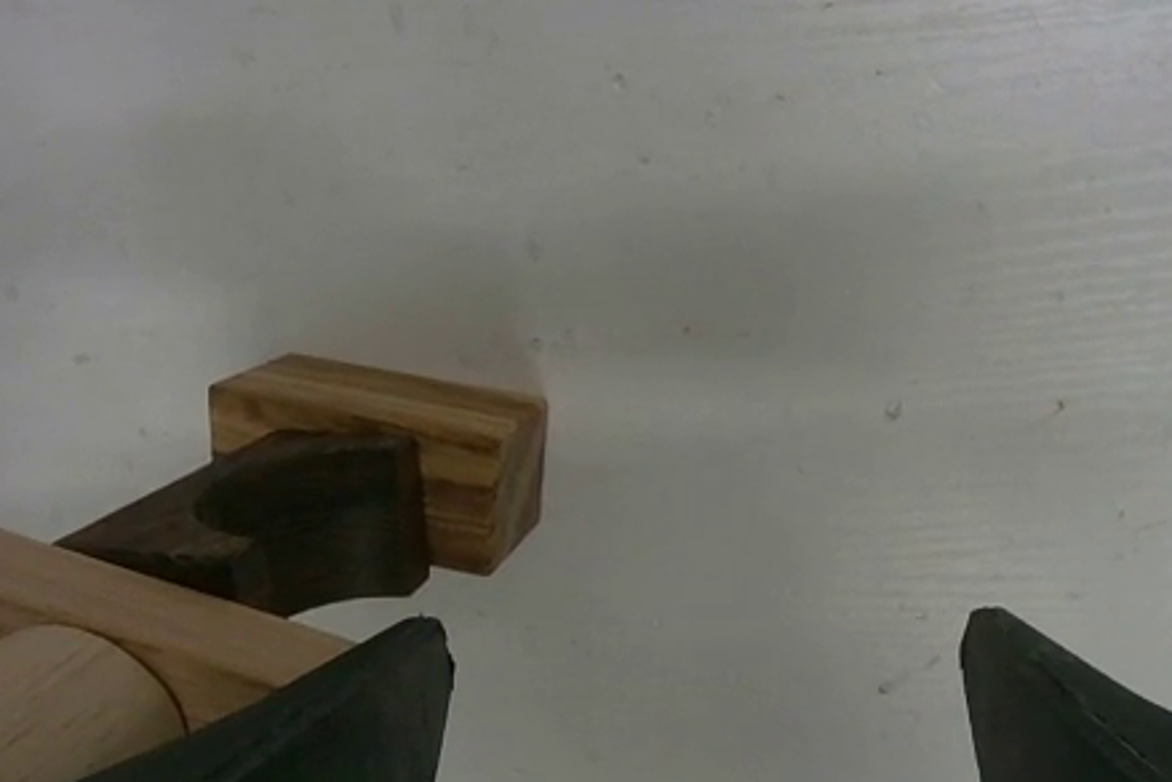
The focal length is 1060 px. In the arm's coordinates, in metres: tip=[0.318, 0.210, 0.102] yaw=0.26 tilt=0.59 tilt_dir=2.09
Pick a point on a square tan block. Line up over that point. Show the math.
Square tan block: pixel (479, 436)
Going straight down, the gripper lands at: (780, 483)
Offset right in the image ~ -0.053 m
Offset up in the image ~ 0.016 m
Image right, in the arm's axes = (cos(yaw), sin(yaw)) = (cos(0.26), sin(0.26)) = (0.966, 0.257)
Image up, in the arm's axes = (-sin(yaw), cos(yaw)) = (-0.257, 0.966)
Move = offset right * image right + offset up * image up = -0.053 * (0.966, 0.257) + 0.016 * (-0.257, 0.966) = (-0.055, 0.002) m
New position = tip + move = (0.318, 0.210) + (-0.055, 0.002) = (0.263, 0.212) m
Length of the move = sqrt((-0.055)**2 + 0.002**2) = 0.055 m
Lined up before moving (within 0.02 m)? 0.055 >= 0.02, so no
